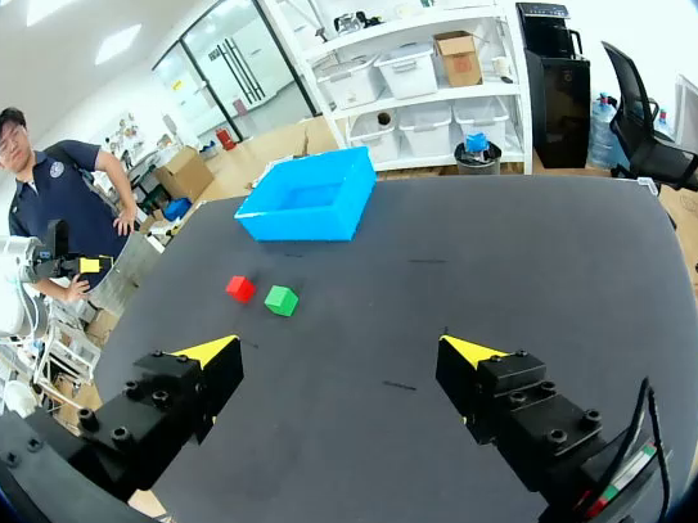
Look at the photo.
Question: What's the z-distance of the red cube at (x=239, y=289) from the camera? Roughly is fine. Reply in plain English.
Answer: 408 mm.

Question: What's the z-distance of the spot at pixel (x=346, y=247) from the camera? Roughly is fine. Reply in plain English.
Answer: 413 mm.

Question: What's the z-distance of the spot at pixel (x=386, y=464) from the camera? Roughly is fine. Reply in plain English.
Answer: 205 mm.

